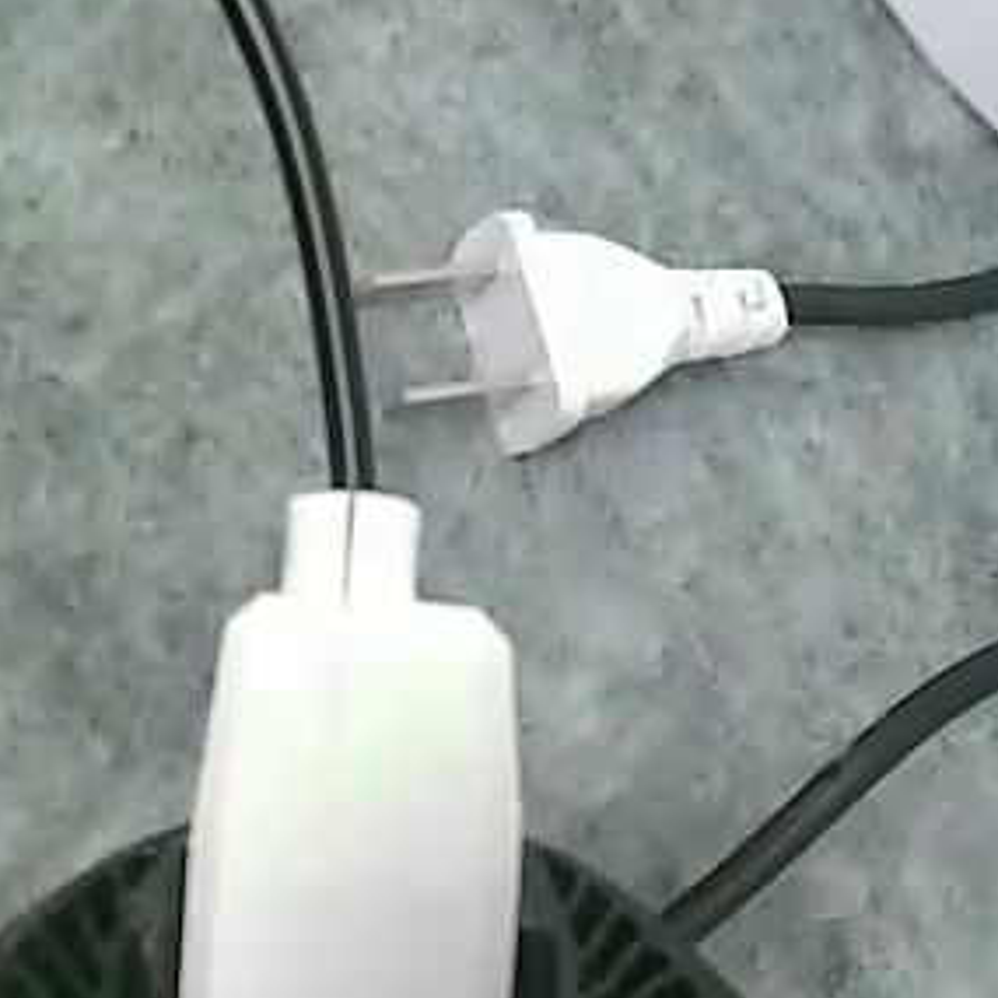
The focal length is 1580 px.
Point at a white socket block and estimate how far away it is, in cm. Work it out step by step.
Position in the image: (344, 705)
Endpoints: (183, 922), (511, 946)
Apparent size = √((511 − 183)² + (946 − 922)²) = 329 px
Actual size ≈ 2.4 cm
Depth = focal length × actual size ÷ apparent size = 1580 × 2.4 ÷ 329 = 11.5 cm
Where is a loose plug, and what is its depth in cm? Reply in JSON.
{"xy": [548, 327], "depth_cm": 16.3}
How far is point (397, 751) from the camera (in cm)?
12.0
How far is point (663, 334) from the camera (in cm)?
17.2
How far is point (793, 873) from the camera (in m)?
0.177
